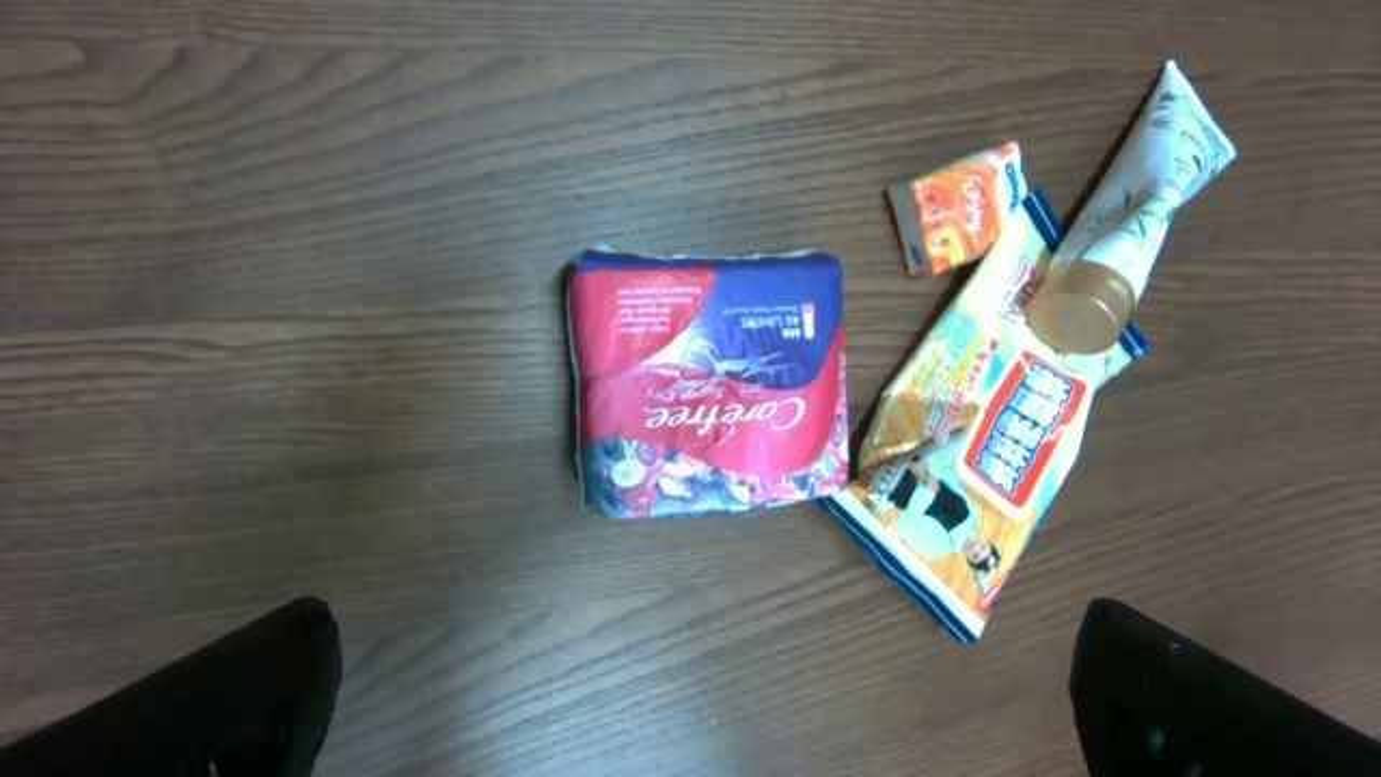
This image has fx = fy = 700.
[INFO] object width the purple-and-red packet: 13 centimetres
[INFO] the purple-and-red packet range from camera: 32 centimetres
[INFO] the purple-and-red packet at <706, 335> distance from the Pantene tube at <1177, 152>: 31 centimetres
